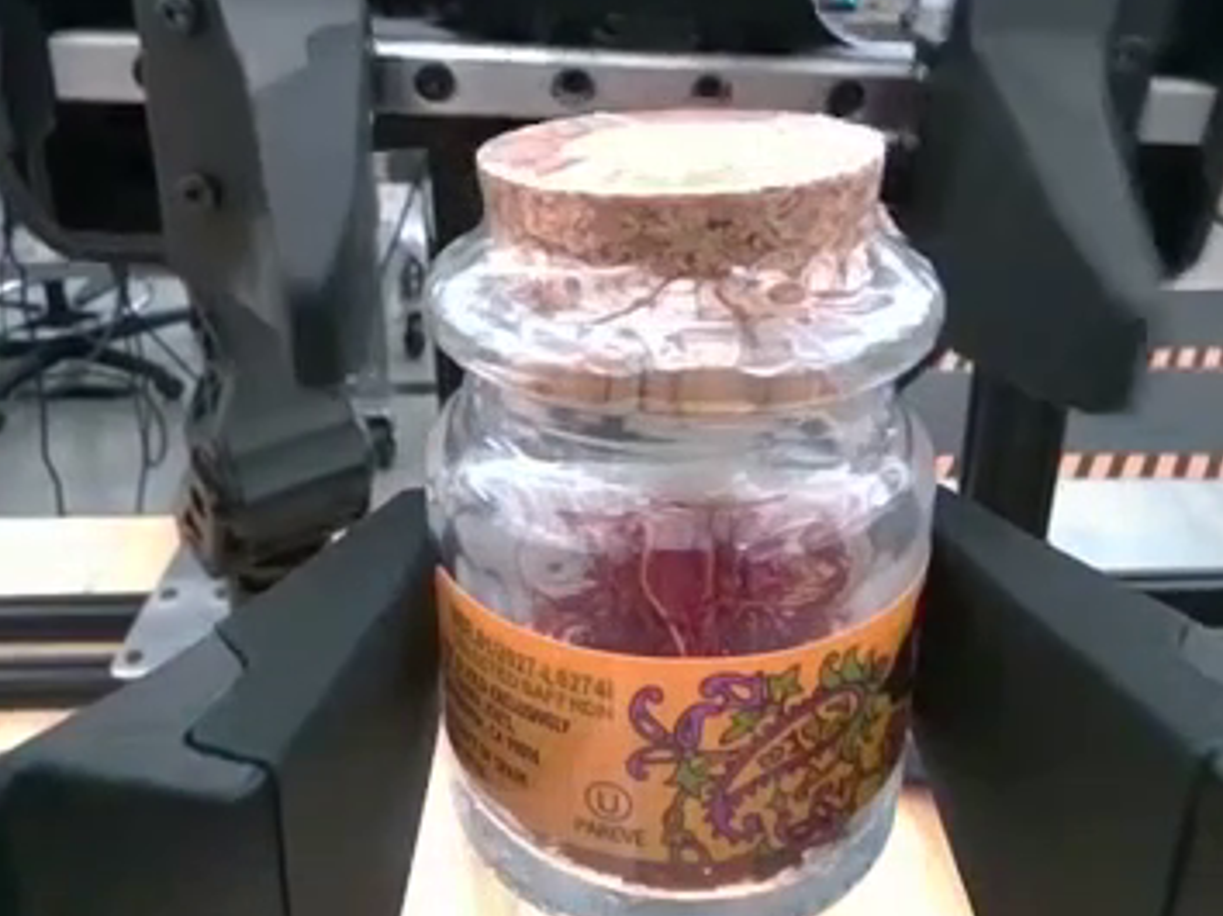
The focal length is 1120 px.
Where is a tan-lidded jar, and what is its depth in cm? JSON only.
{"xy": [685, 298], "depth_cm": 7.2}
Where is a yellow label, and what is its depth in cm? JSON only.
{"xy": [685, 769], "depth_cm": 7.9}
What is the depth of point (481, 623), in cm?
8.2
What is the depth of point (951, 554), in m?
0.087
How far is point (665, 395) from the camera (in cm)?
7.1
